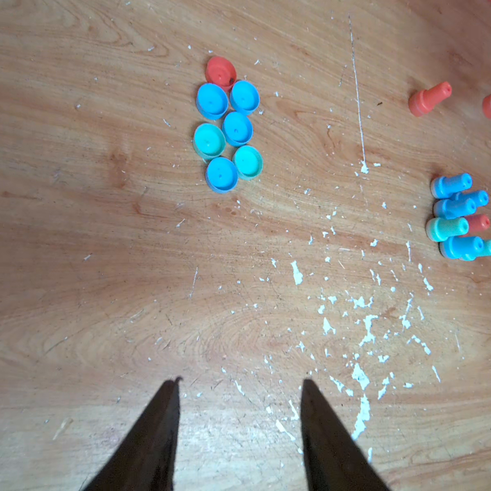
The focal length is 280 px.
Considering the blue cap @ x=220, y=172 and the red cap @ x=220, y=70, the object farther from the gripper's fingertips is the red cap.
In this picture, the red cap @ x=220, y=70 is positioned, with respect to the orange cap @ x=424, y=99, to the left.
